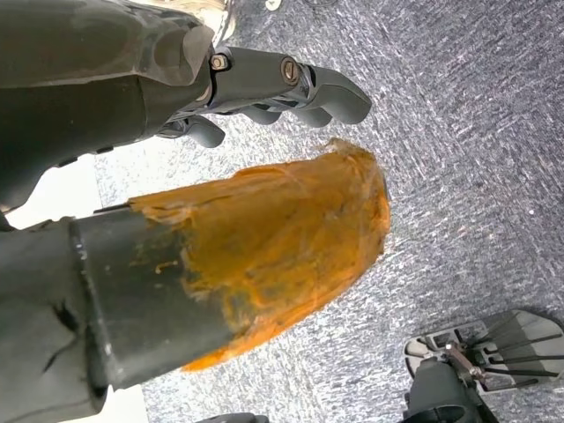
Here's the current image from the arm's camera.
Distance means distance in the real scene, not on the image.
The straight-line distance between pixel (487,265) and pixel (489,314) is 7.4 centimeters.
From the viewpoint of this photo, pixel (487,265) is 60.1 centimeters away.
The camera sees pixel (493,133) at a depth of 59.2 centimeters.
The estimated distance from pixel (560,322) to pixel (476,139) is 28.8 centimeters.
